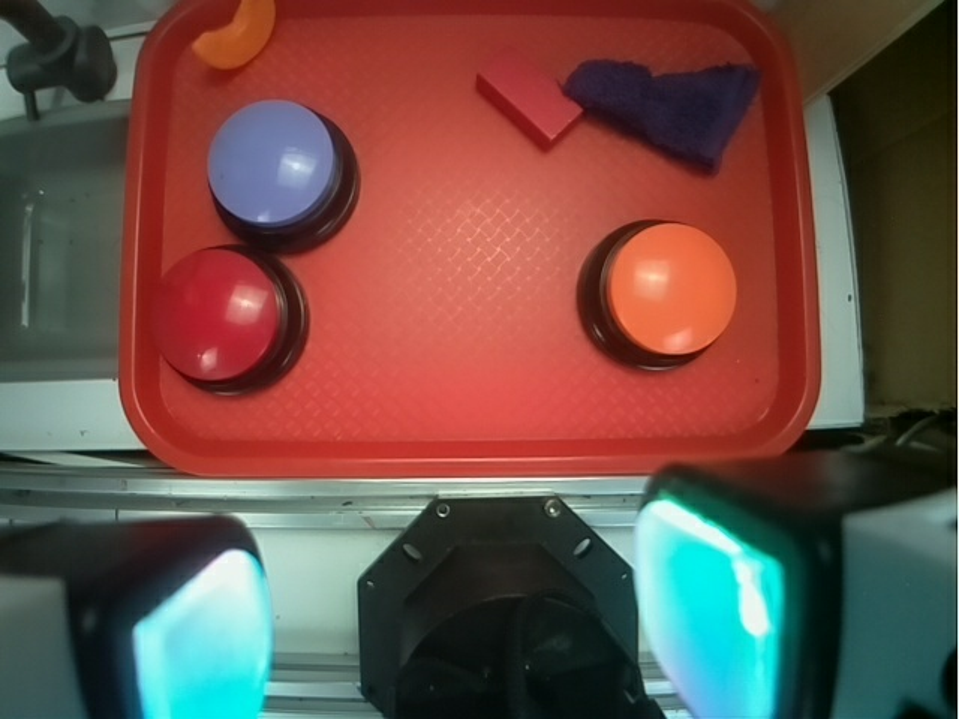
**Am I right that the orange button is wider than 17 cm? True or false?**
false

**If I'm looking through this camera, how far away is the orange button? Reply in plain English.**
The range from the camera to the orange button is 26.2 cm.

